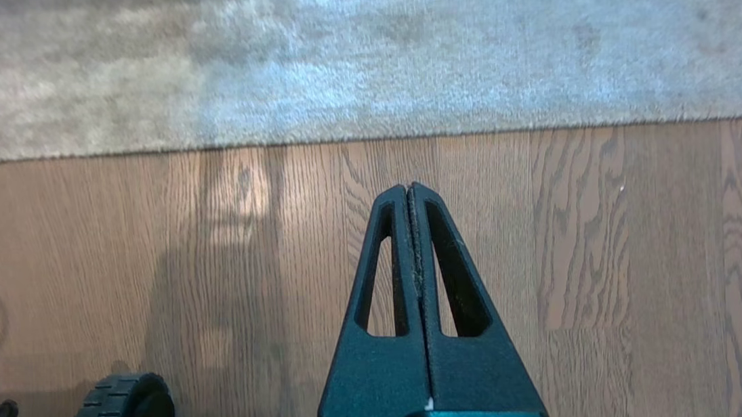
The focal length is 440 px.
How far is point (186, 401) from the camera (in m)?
0.60
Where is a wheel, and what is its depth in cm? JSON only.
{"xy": [128, 399], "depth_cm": 49.7}
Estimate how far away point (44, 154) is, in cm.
58.4
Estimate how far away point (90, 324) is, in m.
0.60
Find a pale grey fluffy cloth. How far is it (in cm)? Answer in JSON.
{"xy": [146, 61], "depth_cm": 57.3}
